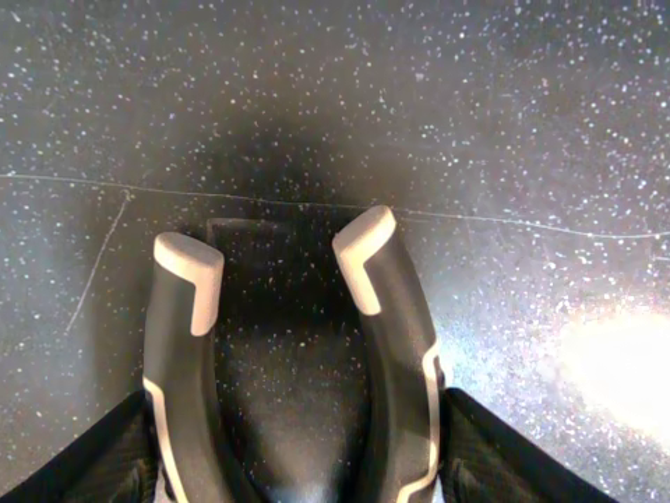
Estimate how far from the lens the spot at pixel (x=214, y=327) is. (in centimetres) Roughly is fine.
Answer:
9 centimetres
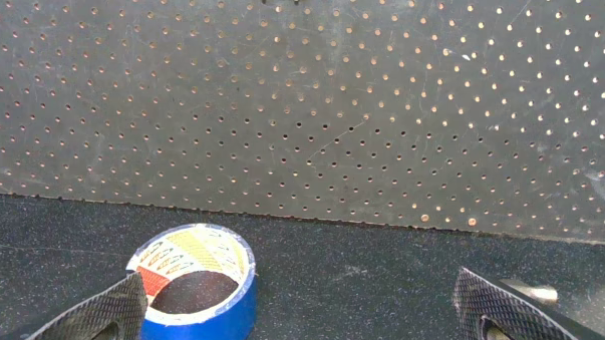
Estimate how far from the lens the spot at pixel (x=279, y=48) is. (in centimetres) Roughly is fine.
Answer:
30 centimetres
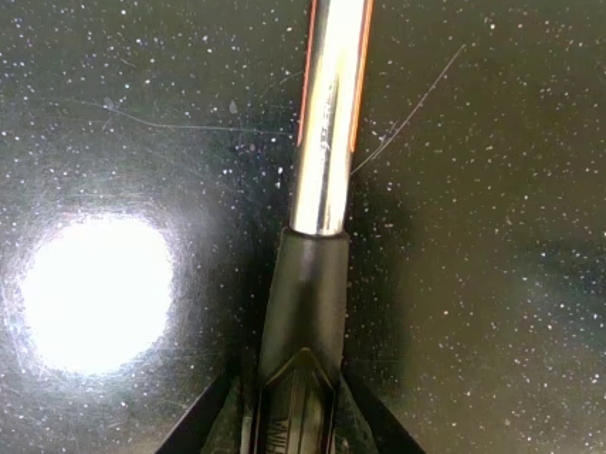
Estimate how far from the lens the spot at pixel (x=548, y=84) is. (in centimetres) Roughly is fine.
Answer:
9 centimetres
